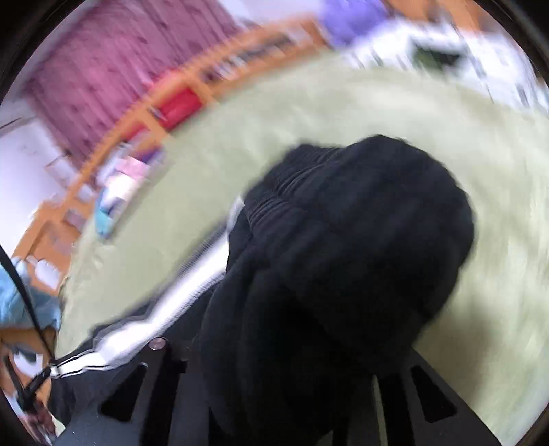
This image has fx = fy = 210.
1. Estimate the distance from the camera to point (226,65). Use millimeters.
1327 mm
2. Range to point (183,304)? Use millimeters.
169 mm
3. I'm trying to tell which is farther from the camera, point (240,163) or point (210,217).
point (240,163)
4. So how far away from us is point (131,123) in this picture? Use millimeters.
712 mm
5. Is point (408,114) more distant from the camera than 130 mm? (yes/no)
yes
6. How much distance separates the camera from point (448,327)? Use millimeters.
94 mm
